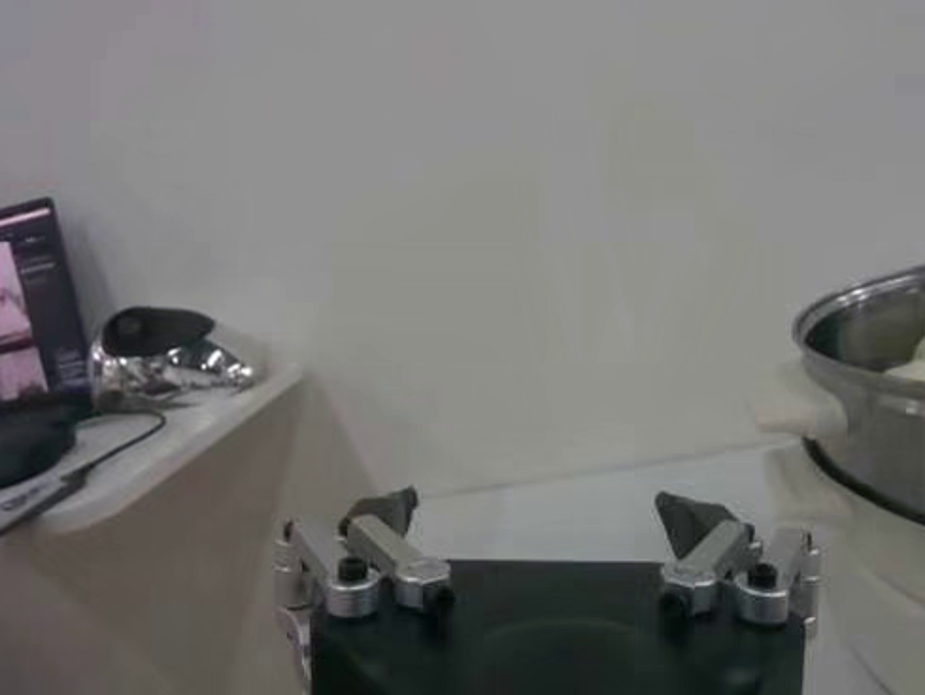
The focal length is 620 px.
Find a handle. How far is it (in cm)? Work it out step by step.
Location: (791, 406)
Edge pixels: (775, 432), (821, 387)
Span in pixels = √((821 - 775)² + (432 - 387)²) = 64 px
Real span ≈ 3.7 cm
Depth = focal length × real span / span in pixels = 620 × 3.7 / 64 = 35.8 cm
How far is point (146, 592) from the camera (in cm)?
85.0
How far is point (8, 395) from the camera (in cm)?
74.2
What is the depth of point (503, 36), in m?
0.641
